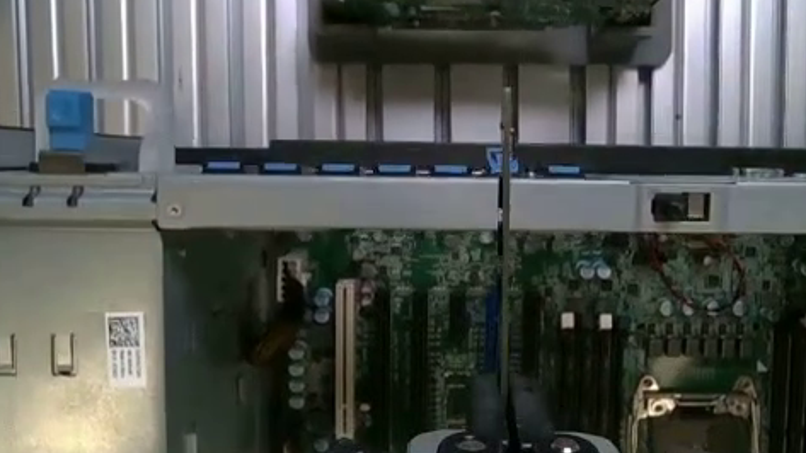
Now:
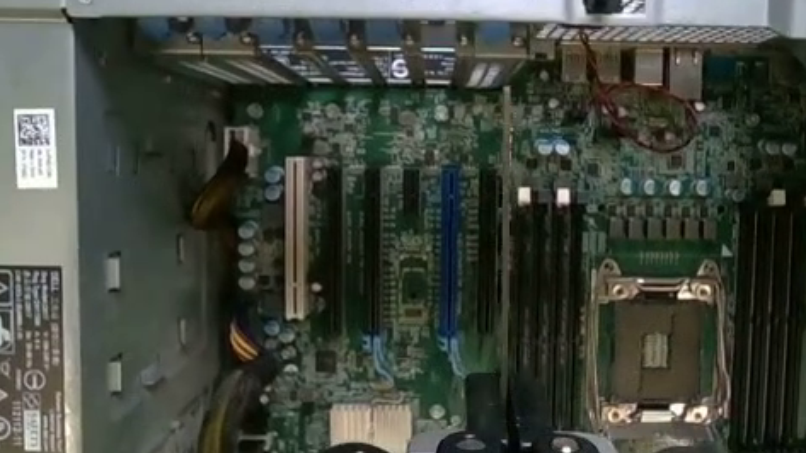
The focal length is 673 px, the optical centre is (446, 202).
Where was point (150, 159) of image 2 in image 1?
[217, 316]
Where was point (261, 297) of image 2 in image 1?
[310, 415]
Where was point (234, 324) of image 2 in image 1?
[286, 448]
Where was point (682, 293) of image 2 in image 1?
[718, 408]
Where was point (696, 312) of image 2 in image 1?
[731, 426]
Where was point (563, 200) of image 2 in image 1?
[605, 325]
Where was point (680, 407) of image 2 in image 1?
out of view
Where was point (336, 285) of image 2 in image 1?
[383, 402]
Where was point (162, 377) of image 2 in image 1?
out of view
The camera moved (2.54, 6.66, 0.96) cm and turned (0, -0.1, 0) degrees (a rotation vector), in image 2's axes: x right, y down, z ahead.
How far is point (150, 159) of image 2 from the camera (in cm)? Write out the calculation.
In image 1: (217, 316)
Lens distortion: small
With the camera's turn undone = (217, 316) rotated by (0, 0.1, 0) degrees = (218, 316)
Shift in y = 316 - 159 = 157 px
Pixels from centre = 316 - 202 = 114 px
Depth = (focal length * move down - pixels from centre * move ahead) / shift = (673 * 6.66 - 114 * 0.96) / 157 = (4482.18 - 109.44) / 157 = 4372.74 / 157 = 27.9 cm
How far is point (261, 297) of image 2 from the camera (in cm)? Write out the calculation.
In image 1: (310, 415)
Lens distortion: small
With the camera's turn undone = (310, 415) rotated by (0, 0.1, 0) degrees = (311, 415)
Shift in y = 415 - 297 = 118 px
Pixels from centre = 415 - 202 = 213 px
Depth = (focal length * move down - pixels from centre * move ahead) / shift = (673 * 6.66 - 213 * 0.96) / 118 = (4482.18 - 204.48) / 118 = 4277.7 / 118 = 36.3 cm
